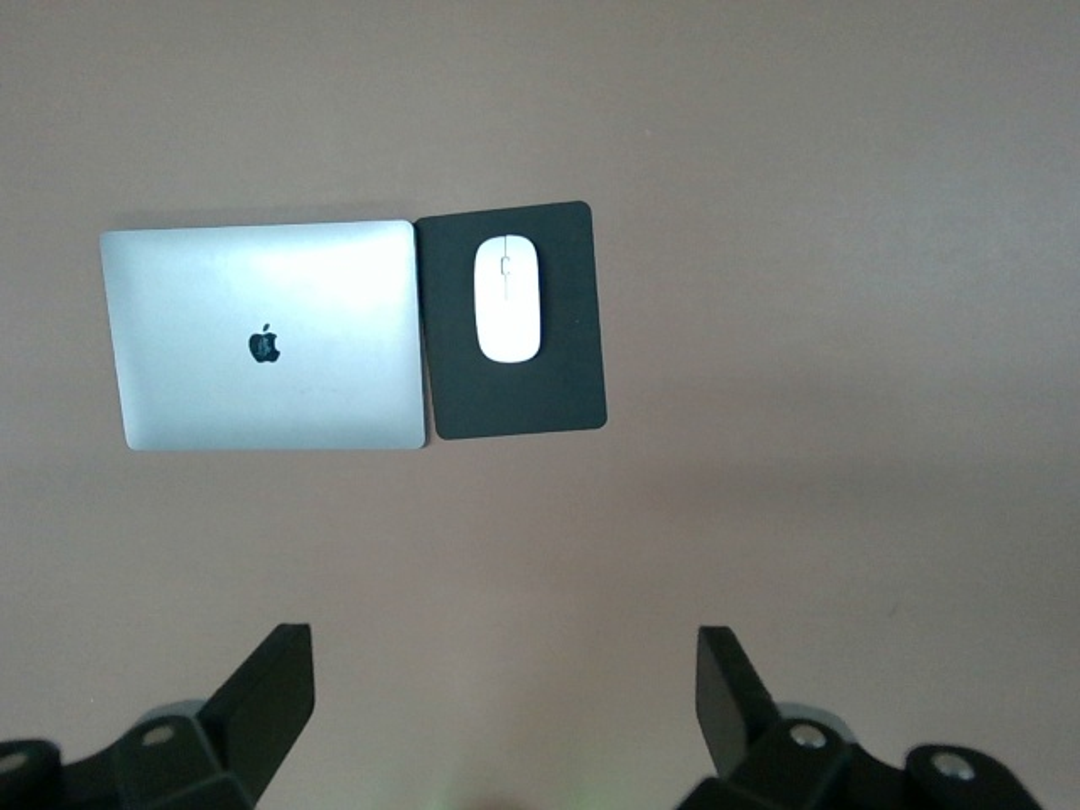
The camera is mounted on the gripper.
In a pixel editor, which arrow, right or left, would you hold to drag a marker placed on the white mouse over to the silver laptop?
Left
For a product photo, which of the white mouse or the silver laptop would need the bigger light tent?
The silver laptop
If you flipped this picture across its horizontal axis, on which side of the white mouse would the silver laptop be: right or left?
Left
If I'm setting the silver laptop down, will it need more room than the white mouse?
Yes
